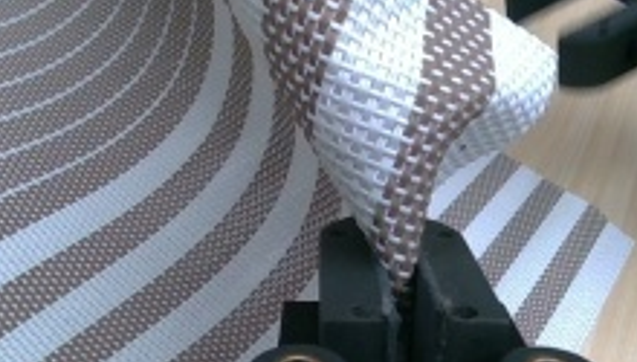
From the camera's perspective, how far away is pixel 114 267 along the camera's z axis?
7.95 inches

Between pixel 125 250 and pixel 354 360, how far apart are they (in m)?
0.14

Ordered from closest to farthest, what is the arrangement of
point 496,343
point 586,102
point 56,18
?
point 496,343, point 56,18, point 586,102

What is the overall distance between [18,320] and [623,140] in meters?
0.29

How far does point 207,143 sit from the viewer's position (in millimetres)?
242

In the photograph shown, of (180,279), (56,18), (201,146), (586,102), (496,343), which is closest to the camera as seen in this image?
(496,343)

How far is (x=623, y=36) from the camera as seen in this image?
0.594 feet

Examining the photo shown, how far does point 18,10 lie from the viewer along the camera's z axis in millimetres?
281

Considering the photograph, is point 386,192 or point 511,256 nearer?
point 386,192

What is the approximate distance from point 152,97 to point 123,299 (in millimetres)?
93

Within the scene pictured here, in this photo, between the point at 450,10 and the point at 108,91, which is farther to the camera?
the point at 108,91

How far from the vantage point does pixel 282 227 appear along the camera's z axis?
0.22 m

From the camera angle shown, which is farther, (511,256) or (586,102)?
(586,102)

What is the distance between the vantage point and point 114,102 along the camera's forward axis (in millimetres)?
253

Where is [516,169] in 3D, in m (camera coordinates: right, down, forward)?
(0.090, -0.005, 0.286)

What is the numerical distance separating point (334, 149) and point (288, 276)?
119 millimetres

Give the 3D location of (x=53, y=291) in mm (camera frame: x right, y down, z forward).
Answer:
(-81, 34, 191)

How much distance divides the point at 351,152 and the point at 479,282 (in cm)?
2.7

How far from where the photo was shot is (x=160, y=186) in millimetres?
229

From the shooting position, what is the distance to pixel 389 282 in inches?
3.84

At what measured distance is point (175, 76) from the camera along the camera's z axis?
0.849 feet

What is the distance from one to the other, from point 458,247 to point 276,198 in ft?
0.42

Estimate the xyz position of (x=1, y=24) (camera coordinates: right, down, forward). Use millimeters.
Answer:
(-134, -66, 272)
